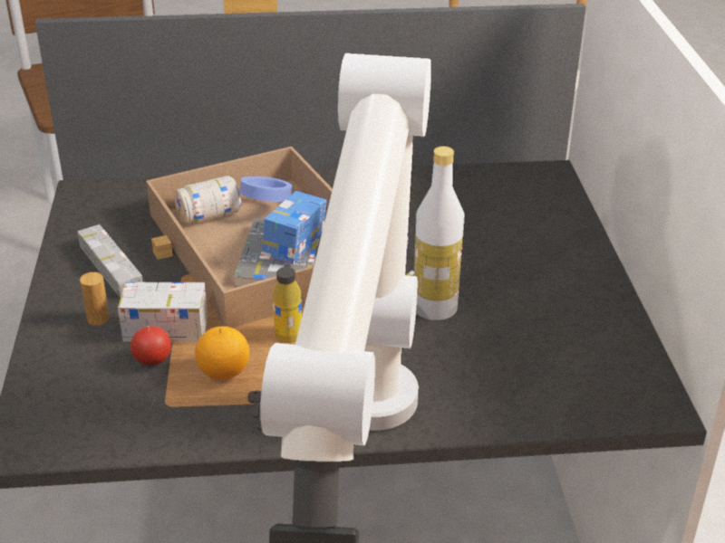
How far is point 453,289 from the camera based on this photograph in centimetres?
179.0

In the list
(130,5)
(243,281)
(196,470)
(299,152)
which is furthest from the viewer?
(130,5)

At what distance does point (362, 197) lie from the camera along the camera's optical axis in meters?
1.29

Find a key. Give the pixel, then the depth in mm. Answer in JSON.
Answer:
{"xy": [255, 400], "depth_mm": 1642}

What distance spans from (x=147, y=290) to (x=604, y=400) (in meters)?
0.75

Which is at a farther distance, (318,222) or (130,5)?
(130,5)

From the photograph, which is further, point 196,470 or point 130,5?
point 130,5

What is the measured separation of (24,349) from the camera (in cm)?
174.3

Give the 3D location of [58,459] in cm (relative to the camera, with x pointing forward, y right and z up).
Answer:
(154.3, -43.4, -26.9)

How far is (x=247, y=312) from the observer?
1790 mm

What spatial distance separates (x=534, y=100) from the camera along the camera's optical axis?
2276 mm

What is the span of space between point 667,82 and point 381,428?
69.9cm

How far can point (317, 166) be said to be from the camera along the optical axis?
2320 mm

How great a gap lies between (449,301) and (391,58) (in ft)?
1.72

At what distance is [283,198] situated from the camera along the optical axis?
201.7cm

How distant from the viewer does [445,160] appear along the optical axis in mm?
1663

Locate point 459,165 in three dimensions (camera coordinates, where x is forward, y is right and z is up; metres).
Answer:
(2.243, 0.200, 0.221)

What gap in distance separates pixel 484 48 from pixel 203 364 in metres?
0.95
